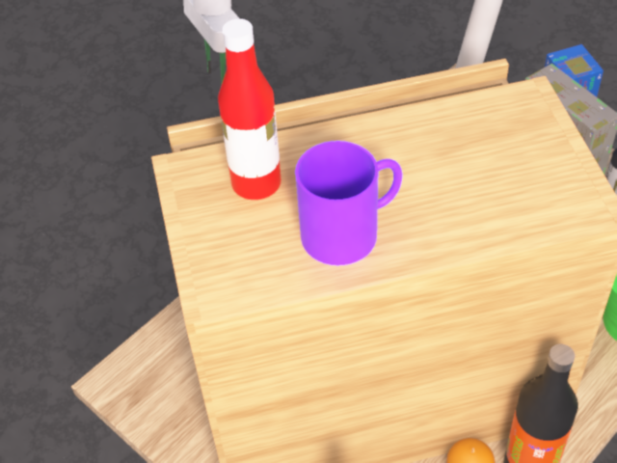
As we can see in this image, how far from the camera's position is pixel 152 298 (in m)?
2.484

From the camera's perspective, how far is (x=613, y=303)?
149.1 centimetres

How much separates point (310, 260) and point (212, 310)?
123 millimetres

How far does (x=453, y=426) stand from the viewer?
4.577 ft

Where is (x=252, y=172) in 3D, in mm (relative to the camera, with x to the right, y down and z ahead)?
(-64, -67, 1130)

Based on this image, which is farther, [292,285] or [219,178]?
[219,178]

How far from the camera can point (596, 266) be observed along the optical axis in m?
1.166

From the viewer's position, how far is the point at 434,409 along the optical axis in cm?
134.1

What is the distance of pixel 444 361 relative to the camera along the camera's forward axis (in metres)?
1.248

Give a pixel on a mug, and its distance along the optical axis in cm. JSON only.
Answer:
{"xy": [345, 219], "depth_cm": 104.2}

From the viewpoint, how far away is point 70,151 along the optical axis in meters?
2.816

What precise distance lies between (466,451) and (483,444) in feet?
0.101

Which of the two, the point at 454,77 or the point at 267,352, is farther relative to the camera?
the point at 454,77

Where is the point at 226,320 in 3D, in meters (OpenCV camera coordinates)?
(-0.088, 0.096, 1.067)

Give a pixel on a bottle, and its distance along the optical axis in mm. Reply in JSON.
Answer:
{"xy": [248, 118], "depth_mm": 1064}

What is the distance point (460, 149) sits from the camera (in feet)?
3.953

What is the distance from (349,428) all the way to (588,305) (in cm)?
35.1

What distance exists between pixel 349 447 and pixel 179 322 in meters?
0.397
